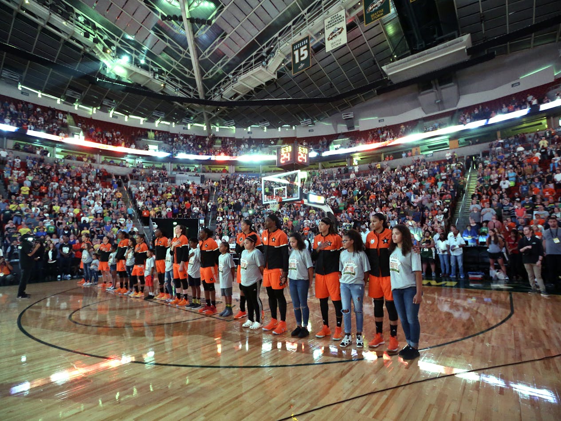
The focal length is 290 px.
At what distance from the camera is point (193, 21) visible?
18.1 metres

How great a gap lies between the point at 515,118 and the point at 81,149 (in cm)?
3406

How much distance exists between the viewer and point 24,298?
8.46 m

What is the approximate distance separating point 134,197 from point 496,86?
28478 millimetres

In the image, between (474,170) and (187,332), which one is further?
(474,170)

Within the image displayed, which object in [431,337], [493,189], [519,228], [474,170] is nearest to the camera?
[431,337]

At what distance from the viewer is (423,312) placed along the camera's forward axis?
571cm

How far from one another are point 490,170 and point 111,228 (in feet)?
67.5

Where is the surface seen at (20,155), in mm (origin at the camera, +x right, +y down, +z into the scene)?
(-18000, -3783, 20597)

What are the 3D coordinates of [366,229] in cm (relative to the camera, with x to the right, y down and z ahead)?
(389, 86, 1297)

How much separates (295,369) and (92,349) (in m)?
3.04

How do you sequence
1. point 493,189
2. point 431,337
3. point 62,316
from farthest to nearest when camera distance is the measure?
point 493,189, point 62,316, point 431,337

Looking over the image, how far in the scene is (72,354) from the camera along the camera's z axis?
4.15m

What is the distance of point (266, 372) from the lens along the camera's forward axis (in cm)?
338

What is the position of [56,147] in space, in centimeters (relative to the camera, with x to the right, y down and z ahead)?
(-1832, -517, 2431)

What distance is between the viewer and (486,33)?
18.9 meters

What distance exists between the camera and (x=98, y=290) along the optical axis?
33.0 feet

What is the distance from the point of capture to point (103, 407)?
2717mm

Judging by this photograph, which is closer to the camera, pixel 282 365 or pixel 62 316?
pixel 282 365

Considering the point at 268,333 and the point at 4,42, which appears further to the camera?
the point at 4,42

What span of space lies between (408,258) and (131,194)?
22785mm

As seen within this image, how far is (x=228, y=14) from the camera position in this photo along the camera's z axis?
721 inches

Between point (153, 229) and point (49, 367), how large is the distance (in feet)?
50.7
